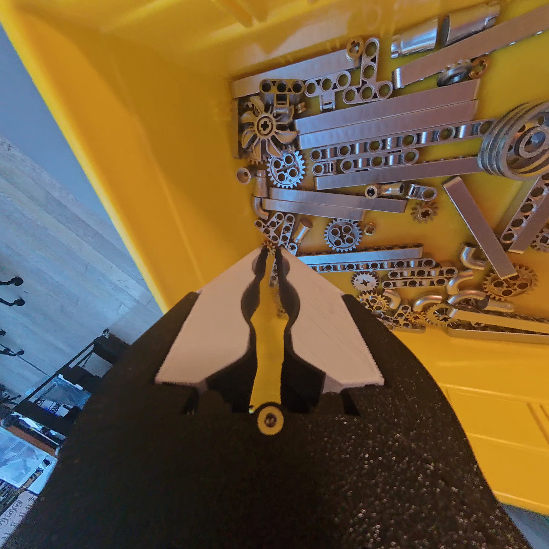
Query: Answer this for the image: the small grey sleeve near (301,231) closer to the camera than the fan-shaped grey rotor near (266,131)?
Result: no
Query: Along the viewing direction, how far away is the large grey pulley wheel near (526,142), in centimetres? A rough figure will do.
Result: Depth: 10 centimetres.
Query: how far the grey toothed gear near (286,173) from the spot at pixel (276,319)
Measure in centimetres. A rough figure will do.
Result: They're about 13 centimetres apart.
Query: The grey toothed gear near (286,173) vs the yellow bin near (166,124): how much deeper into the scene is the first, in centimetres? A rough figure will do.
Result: I'd say 5 centimetres.
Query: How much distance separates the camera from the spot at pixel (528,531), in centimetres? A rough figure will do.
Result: Its depth is about 153 centimetres.
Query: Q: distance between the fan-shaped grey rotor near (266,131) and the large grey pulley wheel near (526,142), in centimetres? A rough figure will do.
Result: My estimate is 12 centimetres.
